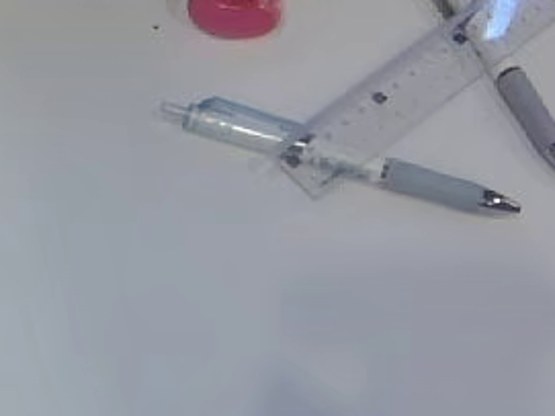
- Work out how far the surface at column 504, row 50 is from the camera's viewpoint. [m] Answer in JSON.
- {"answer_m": 0.462}
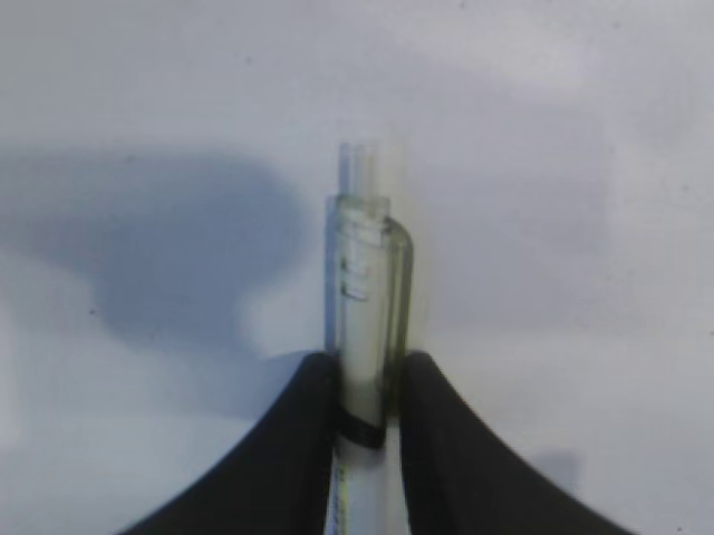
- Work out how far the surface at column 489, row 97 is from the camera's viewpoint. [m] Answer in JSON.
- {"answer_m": 0.103}
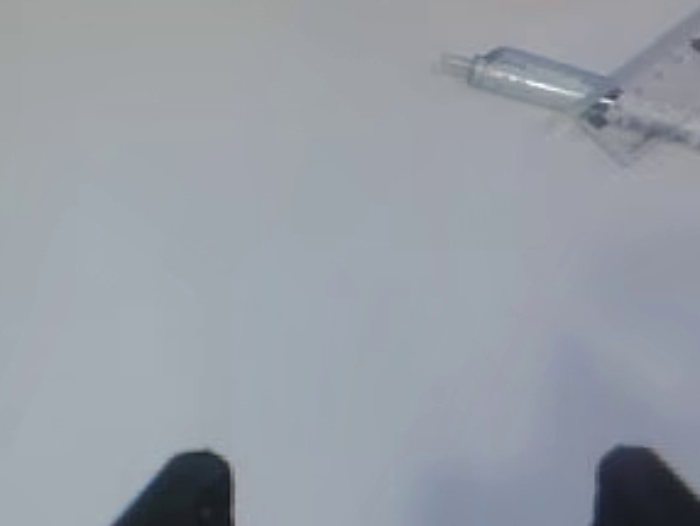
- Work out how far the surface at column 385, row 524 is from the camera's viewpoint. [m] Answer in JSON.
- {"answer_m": 0.355}
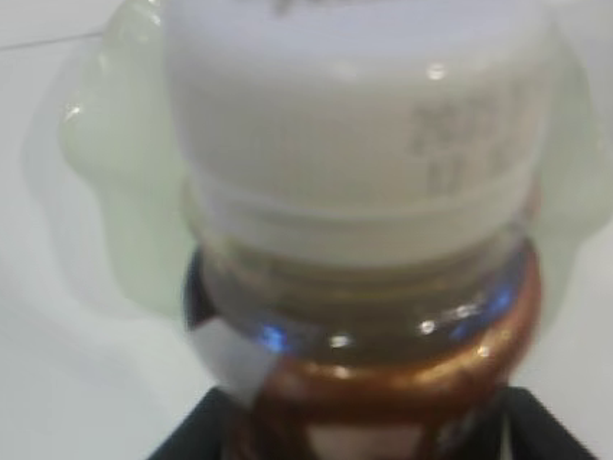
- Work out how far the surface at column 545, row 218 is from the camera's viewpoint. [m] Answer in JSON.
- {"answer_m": 0.285}
